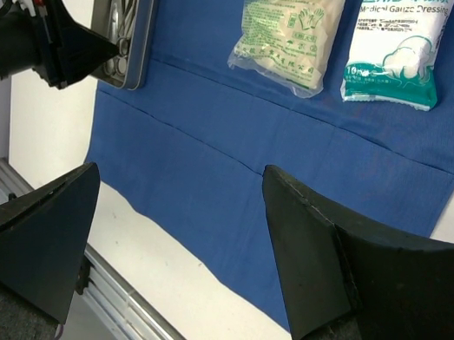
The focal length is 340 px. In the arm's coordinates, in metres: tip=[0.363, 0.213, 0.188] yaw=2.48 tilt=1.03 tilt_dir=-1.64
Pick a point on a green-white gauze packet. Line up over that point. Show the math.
Green-white gauze packet: pixel (397, 28)
Spot straight below the gripper: (330, 139)
Gap right in the image ≈ 0.049 m
Gap up in the image ≈ 0.077 m
Image right, in the arm's axes = (cos(yaw), sin(yaw)) = (cos(2.48), sin(2.48)) = (-0.789, 0.614)
Image up, in the arm's axes = (-sin(yaw), cos(yaw)) = (-0.614, -0.789)
Move = gap right · image right + gap up · image up = 0.049 · (-0.789, 0.614) + 0.077 · (-0.614, -0.789) = (-0.086, -0.031) m
New position = tip + move = (0.363, 0.213) + (-0.086, -0.031) = (0.277, 0.182) m
Distance to move = √((-0.086)² + (-0.031)²) = 0.091 m
Lined up already (within 0.02 m)? 0.091 ≥ 0.02, so no
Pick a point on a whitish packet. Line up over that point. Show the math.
Whitish packet: pixel (292, 10)
Spot straight below the gripper: (330, 139)
Gap right in the image ≈ -0.021 m
Gap up in the image ≈ 0.099 m
Image right, in the arm's axes = (cos(yaw), sin(yaw)) = (cos(2.48), sin(2.48)) = (-0.789, 0.614)
Image up, in the arm's axes = (-sin(yaw), cos(yaw)) = (-0.614, -0.789)
Move = gap right · image right + gap up · image up = -0.021 · (-0.789, 0.614) + 0.099 · (-0.614, -0.789) = (-0.044, -0.091) m
New position = tip + move = (0.363, 0.213) + (-0.044, -0.091) = (0.319, 0.122) m
Distance to move = √((-0.044)² + (-0.091)²) = 0.101 m
Lined up already (within 0.02 m)? 0.101 ≥ 0.02, so no
